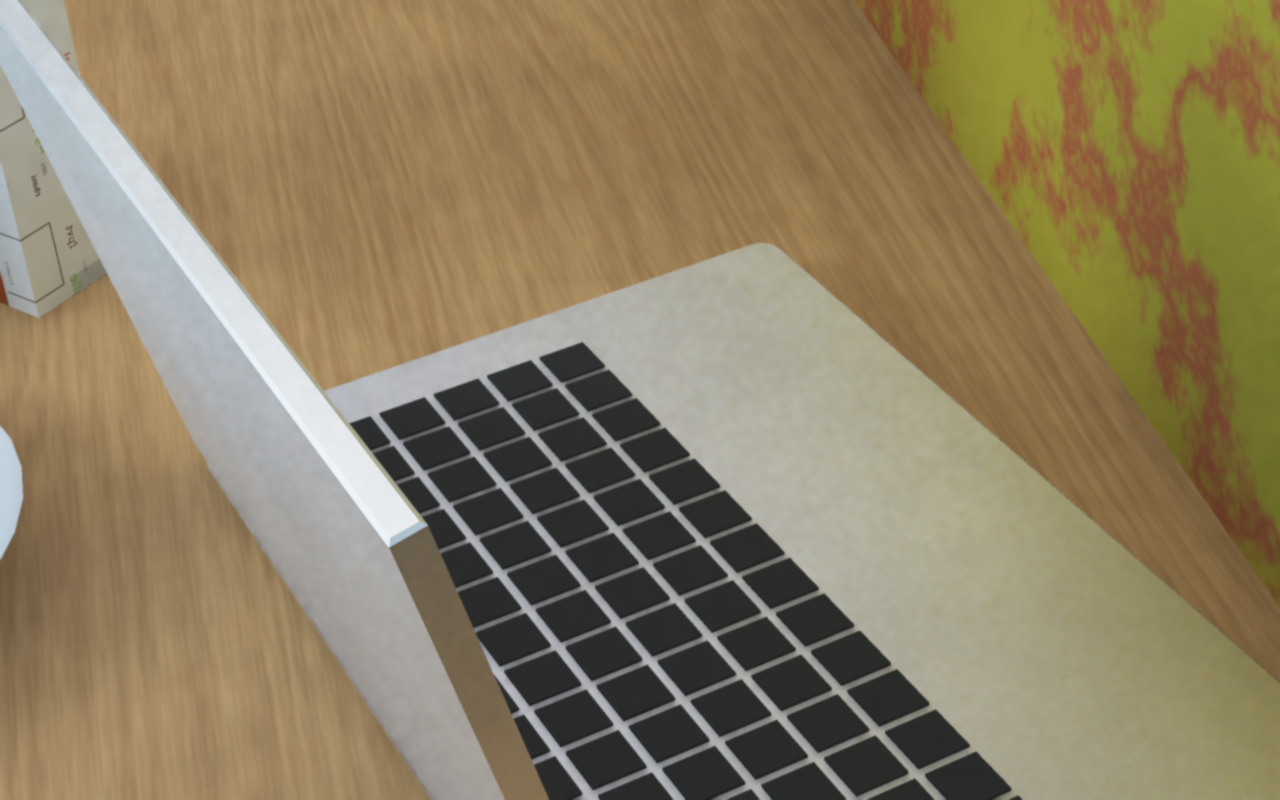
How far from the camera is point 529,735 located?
0.67m

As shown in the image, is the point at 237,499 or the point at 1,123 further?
the point at 1,123

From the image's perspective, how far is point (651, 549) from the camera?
28.66 inches

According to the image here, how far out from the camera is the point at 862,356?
2.636 feet

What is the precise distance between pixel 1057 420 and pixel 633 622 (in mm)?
169

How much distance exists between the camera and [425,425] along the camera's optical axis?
0.79 m

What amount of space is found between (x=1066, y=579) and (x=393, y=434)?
21.7 centimetres

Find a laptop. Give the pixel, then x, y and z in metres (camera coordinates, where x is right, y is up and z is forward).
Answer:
(672, 538), at (0.010, -0.041, 0.731)

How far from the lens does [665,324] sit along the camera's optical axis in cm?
82.6

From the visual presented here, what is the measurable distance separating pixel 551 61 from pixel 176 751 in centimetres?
40.8

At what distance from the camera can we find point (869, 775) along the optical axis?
0.65 m

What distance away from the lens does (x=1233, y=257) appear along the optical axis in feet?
2.28

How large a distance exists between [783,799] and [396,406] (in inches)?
8.61

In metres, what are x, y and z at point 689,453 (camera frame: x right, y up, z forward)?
(0.015, -0.016, 0.765)

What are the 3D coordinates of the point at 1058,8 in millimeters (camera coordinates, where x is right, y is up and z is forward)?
(134, 125, 797)

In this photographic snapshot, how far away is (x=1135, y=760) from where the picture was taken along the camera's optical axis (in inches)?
25.42

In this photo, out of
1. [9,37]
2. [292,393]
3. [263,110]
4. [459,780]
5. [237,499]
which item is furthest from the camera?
[263,110]
